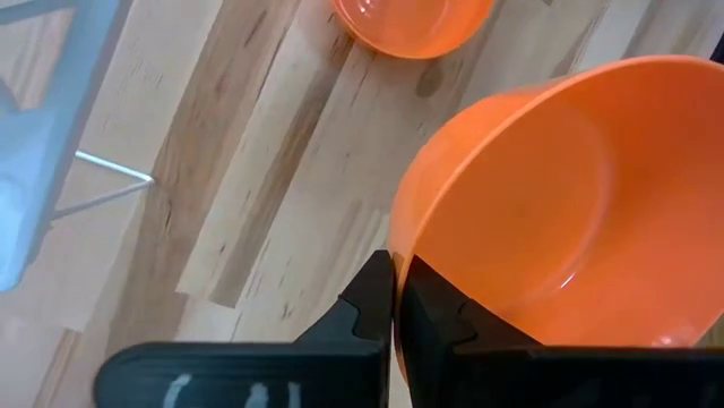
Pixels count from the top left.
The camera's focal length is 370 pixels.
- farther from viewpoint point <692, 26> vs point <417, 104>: point <692, 26>
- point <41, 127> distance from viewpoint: 10 centimetres
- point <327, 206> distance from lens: 28 centimetres
